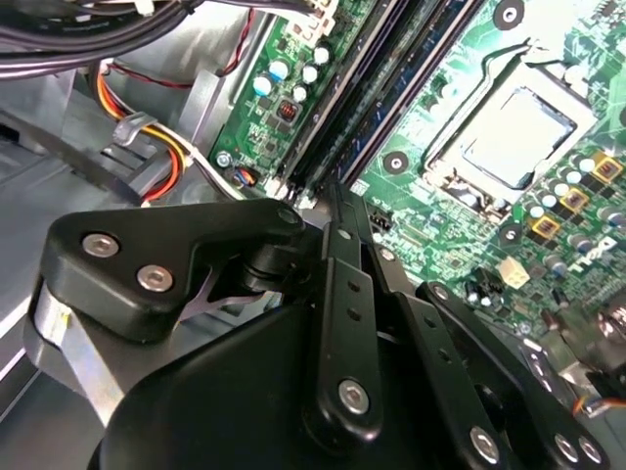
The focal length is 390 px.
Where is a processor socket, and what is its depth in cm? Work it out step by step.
Position in the image: (522, 119)
Endpoints: (460, 108), (550, 167)
Size in the image = sqrt((550 - 460)^2 + (167 - 108)^2) = 108 px
Physical size ≈ 5.1 cm
Distance from the camera = focal length * physical size / size in the image = 390 * 5.1 / 108 = 18.4 cm
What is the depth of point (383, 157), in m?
0.189
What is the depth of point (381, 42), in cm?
15.6
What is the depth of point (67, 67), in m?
0.119
